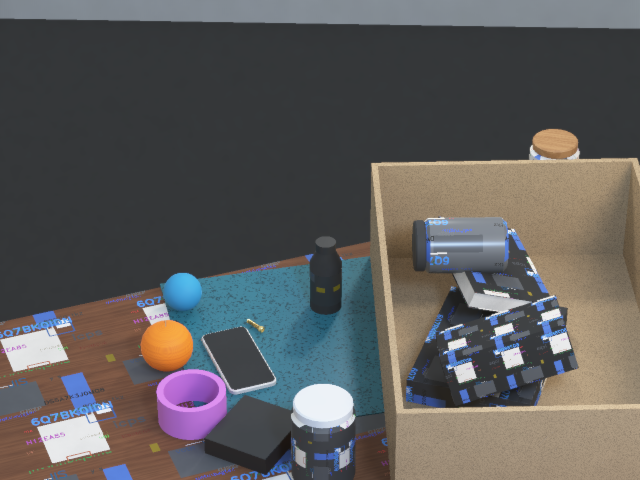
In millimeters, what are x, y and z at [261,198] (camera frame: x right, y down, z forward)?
(-144, -102, 4783)

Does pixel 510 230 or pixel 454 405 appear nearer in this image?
pixel 454 405

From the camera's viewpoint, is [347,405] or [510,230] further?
[510,230]

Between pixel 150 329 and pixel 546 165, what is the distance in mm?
649

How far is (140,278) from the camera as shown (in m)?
4.50

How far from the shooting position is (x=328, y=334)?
2.84 meters

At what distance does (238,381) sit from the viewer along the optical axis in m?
2.73

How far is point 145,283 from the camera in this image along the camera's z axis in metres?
4.48

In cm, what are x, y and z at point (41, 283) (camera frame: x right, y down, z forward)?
(-64.1, 10.0, 448.1)

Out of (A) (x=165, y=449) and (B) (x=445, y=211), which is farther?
(B) (x=445, y=211)

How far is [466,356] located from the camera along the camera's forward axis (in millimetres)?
2578

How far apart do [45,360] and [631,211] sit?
90.0 cm

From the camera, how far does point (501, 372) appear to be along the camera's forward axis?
2587 millimetres

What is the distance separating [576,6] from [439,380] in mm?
2993

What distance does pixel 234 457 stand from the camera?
2.59 metres

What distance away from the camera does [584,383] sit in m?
2.74

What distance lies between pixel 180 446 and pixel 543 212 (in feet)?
2.31
